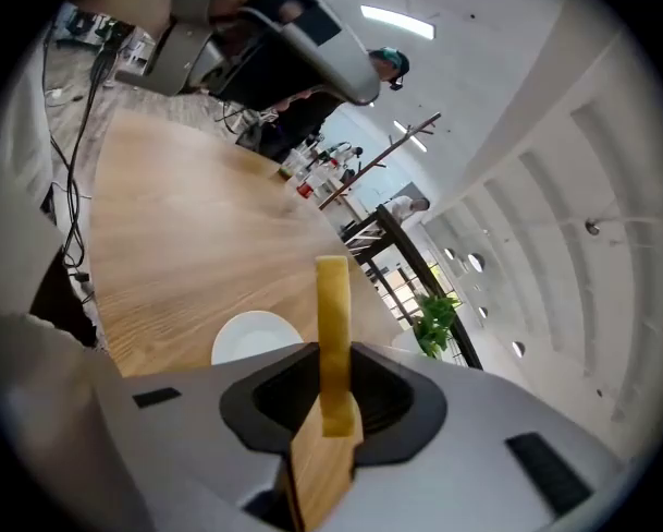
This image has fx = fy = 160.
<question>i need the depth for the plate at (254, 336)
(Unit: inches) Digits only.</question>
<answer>8.7</answer>
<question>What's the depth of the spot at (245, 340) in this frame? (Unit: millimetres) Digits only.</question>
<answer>207</answer>
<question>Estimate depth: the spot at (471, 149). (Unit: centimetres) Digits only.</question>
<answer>247.7</answer>
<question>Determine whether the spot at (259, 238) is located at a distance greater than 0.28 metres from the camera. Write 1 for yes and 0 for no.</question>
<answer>1</answer>
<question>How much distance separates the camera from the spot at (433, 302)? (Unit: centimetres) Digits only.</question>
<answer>49.5</answer>
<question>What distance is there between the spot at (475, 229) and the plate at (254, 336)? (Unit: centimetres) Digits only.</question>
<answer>625.6</answer>
